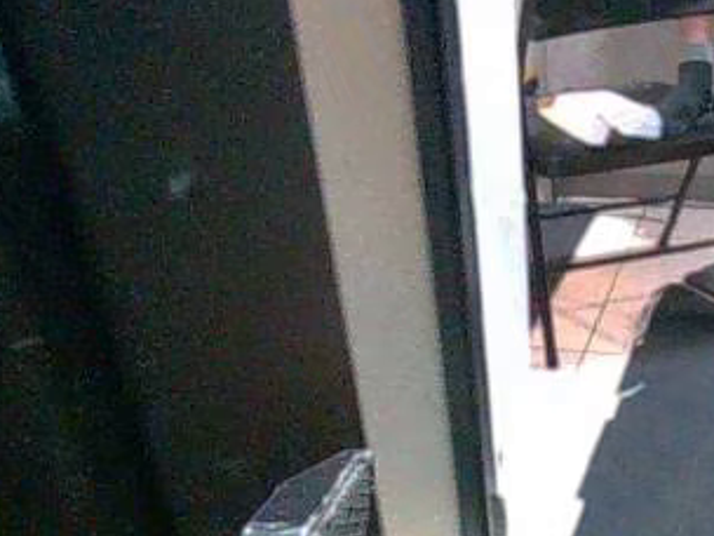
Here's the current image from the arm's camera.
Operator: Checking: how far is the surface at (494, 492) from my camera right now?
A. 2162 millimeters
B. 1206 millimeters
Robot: B
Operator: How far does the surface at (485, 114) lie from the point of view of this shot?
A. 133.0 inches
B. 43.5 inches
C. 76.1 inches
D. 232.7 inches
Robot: B
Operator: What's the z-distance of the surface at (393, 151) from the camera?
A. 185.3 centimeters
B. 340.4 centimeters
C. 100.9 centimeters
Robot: C
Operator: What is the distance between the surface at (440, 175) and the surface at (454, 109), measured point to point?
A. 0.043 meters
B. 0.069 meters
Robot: B
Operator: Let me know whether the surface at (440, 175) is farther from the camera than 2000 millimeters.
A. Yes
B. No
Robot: B
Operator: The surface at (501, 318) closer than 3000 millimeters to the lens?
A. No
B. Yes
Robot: B
